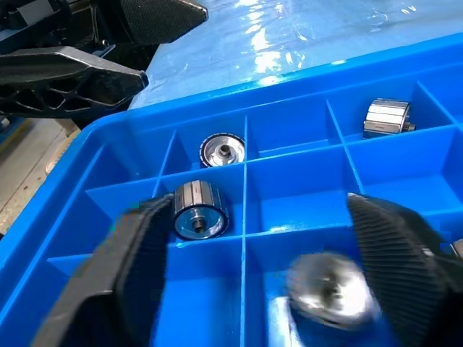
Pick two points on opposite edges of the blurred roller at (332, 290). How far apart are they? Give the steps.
Physical size ≈ 2.7 cm
Edge pixels: (321, 323), (344, 256)
Size in the image = √((344 - 321)² + (323 - 256)²) = 71 px
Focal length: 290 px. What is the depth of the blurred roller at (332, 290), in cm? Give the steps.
Distance from the camera = focal length × physical size / size in the image = 290 × 2.7 / 71 = 11.0 cm
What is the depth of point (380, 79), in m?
0.160
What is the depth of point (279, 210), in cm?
16.6
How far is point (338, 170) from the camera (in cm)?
15.4
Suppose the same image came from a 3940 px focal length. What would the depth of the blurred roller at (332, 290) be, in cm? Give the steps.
Distance from the camera = focal length × physical size / size in the image = 3940 × 2.7 / 71 = 149.8 cm
